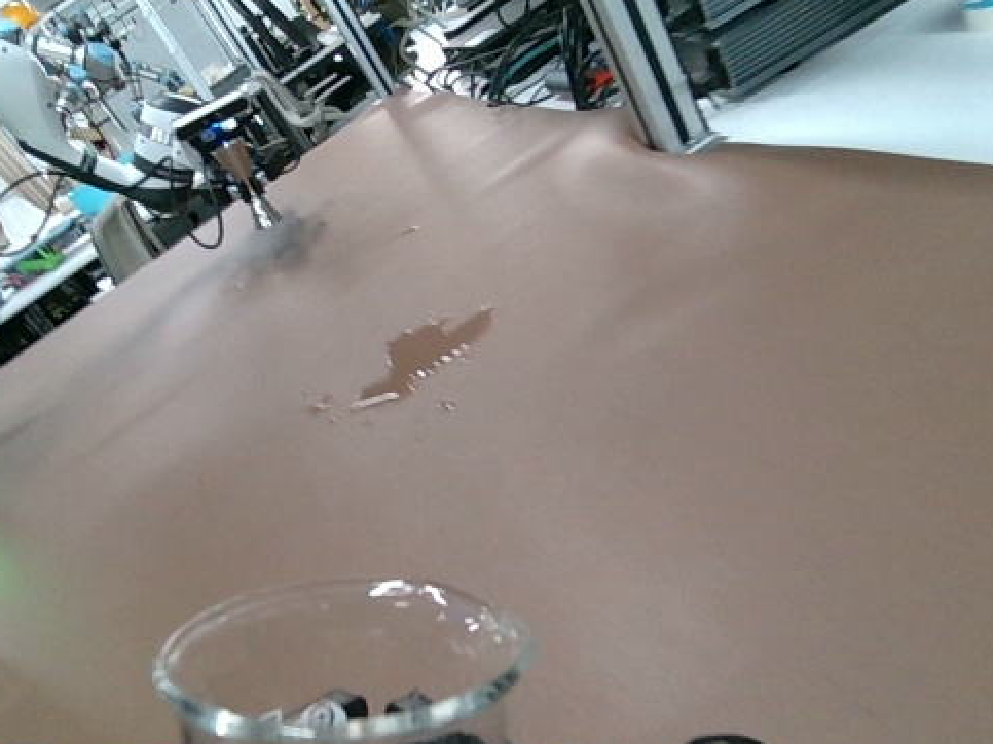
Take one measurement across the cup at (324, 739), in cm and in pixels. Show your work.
Physical size ≈ 4.3 cm
Opposite edges: (184, 739), (508, 739)
Size in the image = 508 - 184 = 324 px
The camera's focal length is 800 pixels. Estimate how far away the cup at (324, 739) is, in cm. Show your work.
Distance from the camera = focal length * physical size / size in the image = 800 * 4.3 / 324 = 10.6 cm
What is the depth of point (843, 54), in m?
0.683
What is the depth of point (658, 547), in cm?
36.1
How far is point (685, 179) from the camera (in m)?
0.628
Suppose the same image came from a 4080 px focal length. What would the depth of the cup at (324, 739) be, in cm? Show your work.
Distance from the camera = focal length * physical size / size in the image = 4080 * 4.3 / 324 = 54.1 cm
